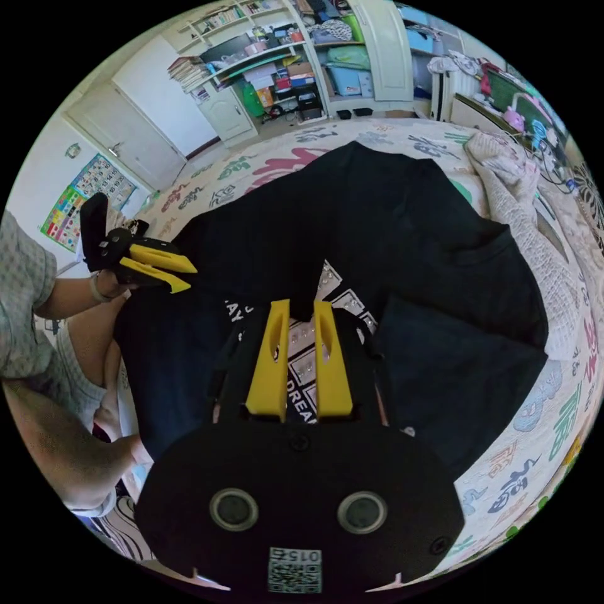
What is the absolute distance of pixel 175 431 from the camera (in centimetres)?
17.8

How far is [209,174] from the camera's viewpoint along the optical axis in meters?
0.343

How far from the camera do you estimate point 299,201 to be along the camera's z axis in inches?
8.45

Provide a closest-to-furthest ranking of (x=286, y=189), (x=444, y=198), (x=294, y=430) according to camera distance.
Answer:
(x=294, y=430) < (x=444, y=198) < (x=286, y=189)

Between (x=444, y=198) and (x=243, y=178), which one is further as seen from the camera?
(x=243, y=178)

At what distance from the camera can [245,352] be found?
79 millimetres

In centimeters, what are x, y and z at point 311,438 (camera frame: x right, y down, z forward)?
(0.3, 4.0, 4.6)

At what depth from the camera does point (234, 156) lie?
341mm

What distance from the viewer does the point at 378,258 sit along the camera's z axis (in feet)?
0.554

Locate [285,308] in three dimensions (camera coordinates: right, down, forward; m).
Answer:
(-0.011, 0.000, 0.106)

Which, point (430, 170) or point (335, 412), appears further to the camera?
point (430, 170)

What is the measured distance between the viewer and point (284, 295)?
184 mm

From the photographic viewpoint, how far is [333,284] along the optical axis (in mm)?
176

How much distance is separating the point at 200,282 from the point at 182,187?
0.400 metres

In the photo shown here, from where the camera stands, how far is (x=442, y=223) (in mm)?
154

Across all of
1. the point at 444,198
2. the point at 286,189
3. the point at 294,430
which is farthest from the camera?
the point at 286,189

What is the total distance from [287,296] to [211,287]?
110 millimetres

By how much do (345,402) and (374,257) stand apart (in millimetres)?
153

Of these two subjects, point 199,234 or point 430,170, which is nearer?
point 430,170

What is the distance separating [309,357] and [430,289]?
13.6cm

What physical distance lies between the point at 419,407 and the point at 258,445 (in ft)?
0.482

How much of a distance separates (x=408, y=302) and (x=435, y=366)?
0.064 metres

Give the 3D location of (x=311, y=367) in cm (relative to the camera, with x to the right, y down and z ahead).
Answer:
(0.7, 5.5, 15.8)
